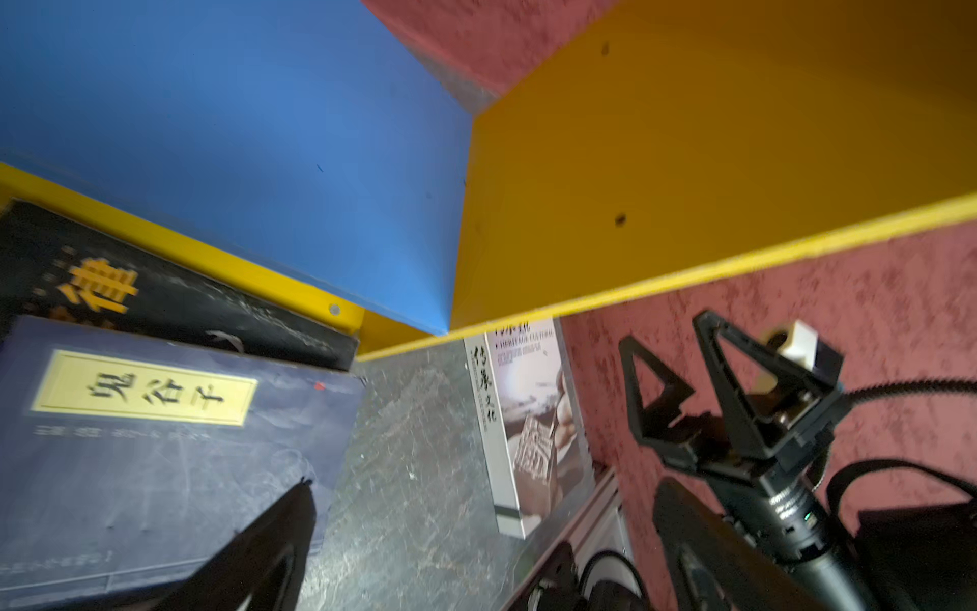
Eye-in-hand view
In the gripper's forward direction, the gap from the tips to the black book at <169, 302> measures 14.2 centimetres.
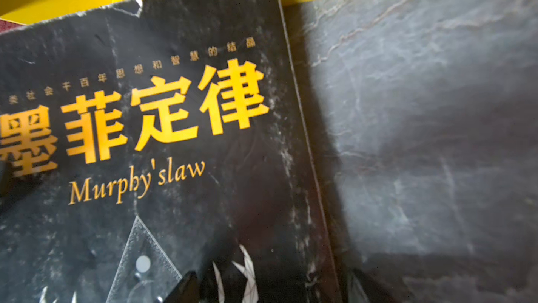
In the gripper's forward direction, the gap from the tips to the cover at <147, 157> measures 3.4 centimetres.
